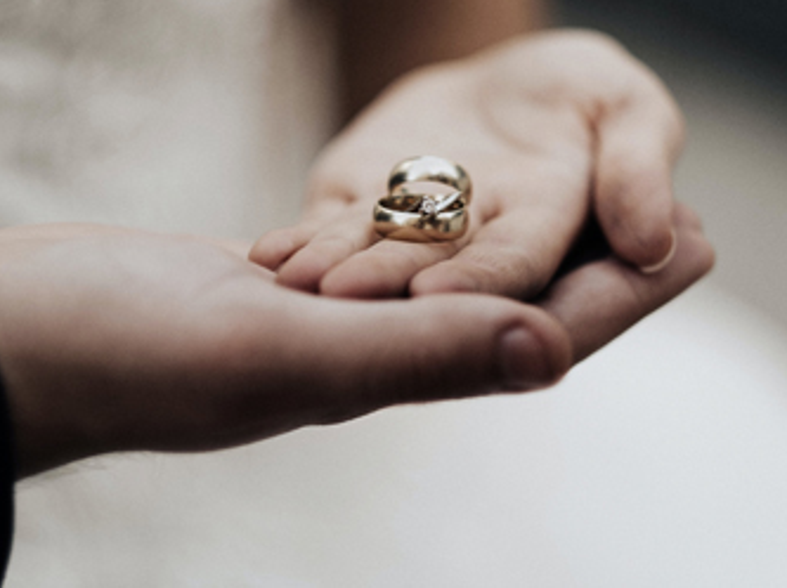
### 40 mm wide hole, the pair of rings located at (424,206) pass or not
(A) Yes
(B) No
A

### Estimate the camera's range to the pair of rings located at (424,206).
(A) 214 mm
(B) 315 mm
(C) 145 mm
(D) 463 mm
B

